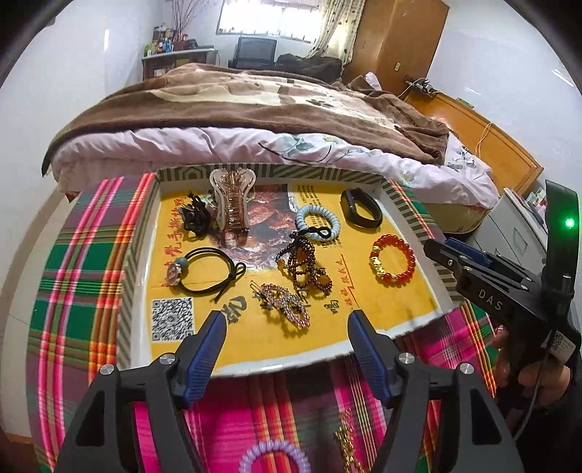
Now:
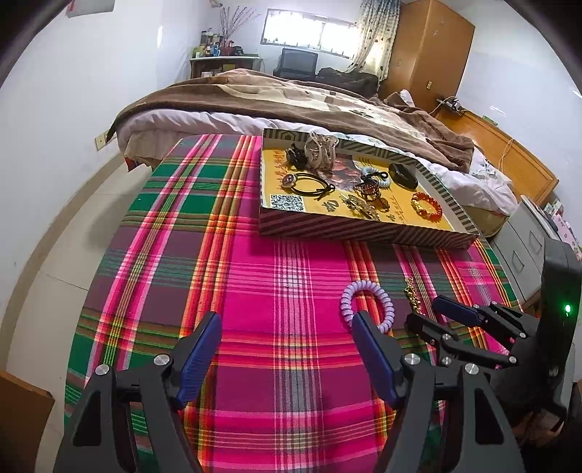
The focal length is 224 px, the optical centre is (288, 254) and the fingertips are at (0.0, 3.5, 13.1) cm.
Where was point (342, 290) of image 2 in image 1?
[242, 451]
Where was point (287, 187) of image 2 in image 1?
[173, 284]
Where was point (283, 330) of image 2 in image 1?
out of view
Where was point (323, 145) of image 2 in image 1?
[228, 194]
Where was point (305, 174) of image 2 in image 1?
[203, 248]
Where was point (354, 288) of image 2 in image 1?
[259, 450]
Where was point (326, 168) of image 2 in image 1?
[240, 225]
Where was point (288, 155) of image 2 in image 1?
[183, 215]
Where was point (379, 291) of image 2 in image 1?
[294, 452]
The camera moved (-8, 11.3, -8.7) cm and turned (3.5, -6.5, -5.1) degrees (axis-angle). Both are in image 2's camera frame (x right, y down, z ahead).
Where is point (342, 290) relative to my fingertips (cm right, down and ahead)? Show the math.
Same point in image 1: (242, 451)
Lens distortion: too large to triangulate
Depth by eye ≈ 19.2 cm
Right of the camera ≈ 4.8 cm
Down from the camera ≈ 3.1 cm
From the fingertips = (right, down, depth) - fingertips = (4.8, 3.1, 19.2) - (0.0, 3.5, 13.1) = (4.8, -0.4, 6.1) cm
Between the fingers? no
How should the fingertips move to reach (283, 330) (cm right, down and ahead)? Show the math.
Same point in image 1: out of view, so can't triangulate
Depth by eye ≈ 16.0 cm
Right of the camera ≈ -0.3 cm
Down from the camera ≈ 5.6 cm
From the fingertips = (right, down, depth) - fingertips = (-0.3, 5.6, 16.0) - (0.0, 3.5, 13.1) = (-0.3, 2.1, 2.9) cm
Between the fingers? no
